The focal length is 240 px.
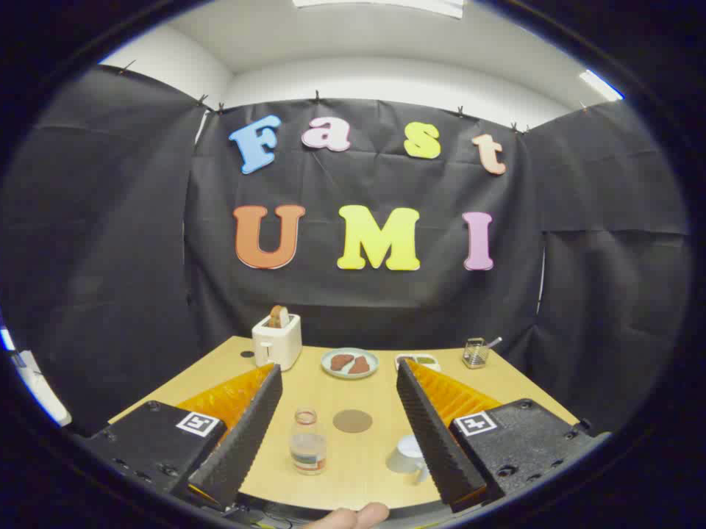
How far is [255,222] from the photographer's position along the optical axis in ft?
3.167

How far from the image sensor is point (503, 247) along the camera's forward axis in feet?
3.233

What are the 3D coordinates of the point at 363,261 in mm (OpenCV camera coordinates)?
(44, -16, 980)

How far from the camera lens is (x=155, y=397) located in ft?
1.232

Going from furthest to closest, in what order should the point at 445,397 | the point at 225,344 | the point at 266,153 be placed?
the point at 266,153 → the point at 225,344 → the point at 445,397

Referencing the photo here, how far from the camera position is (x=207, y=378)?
0.570 meters

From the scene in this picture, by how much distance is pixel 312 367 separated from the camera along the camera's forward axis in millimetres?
730

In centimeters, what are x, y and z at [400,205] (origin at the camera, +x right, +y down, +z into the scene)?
(20.5, -29.1, 99.2)

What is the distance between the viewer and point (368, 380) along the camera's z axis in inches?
25.78

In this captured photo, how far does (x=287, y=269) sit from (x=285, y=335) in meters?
0.366

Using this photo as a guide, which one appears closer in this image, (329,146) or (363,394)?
(363,394)

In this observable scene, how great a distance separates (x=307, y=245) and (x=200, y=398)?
36.10 inches

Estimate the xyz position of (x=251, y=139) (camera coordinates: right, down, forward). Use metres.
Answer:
(-0.477, -0.709, 0.947)

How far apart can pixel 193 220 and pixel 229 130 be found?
578mm

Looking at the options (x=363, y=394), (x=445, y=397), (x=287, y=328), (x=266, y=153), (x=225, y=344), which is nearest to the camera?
(x=445, y=397)

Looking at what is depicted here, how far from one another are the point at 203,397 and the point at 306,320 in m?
0.910

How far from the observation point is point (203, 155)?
90.6 cm

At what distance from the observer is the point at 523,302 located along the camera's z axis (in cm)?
98.3

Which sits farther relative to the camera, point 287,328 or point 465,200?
point 465,200

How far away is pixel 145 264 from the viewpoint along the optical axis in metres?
0.697

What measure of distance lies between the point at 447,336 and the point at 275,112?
4.942ft

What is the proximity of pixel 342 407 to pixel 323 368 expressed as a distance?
0.668ft

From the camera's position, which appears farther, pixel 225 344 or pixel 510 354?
pixel 510 354
